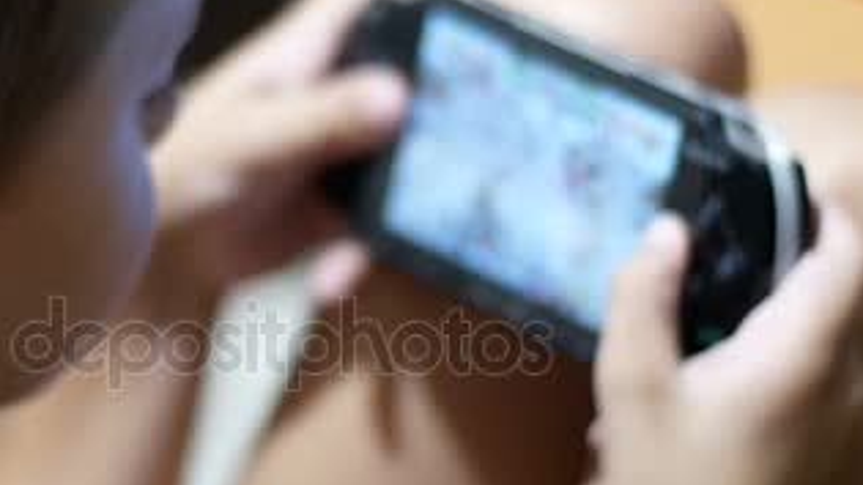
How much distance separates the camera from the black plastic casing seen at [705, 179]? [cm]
83.6
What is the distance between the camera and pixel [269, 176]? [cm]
94.6
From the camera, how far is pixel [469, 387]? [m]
0.889
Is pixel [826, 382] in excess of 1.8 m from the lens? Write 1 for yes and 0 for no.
0
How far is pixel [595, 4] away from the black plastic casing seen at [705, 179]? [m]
0.120
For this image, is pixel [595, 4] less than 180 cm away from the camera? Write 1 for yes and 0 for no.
1
